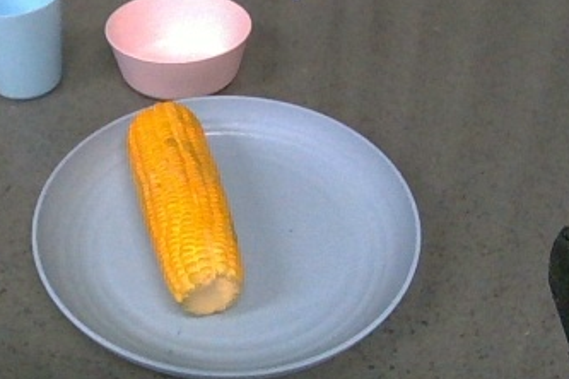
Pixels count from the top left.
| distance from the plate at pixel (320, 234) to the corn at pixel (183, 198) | 92 mm. |
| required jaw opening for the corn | 45 mm. |
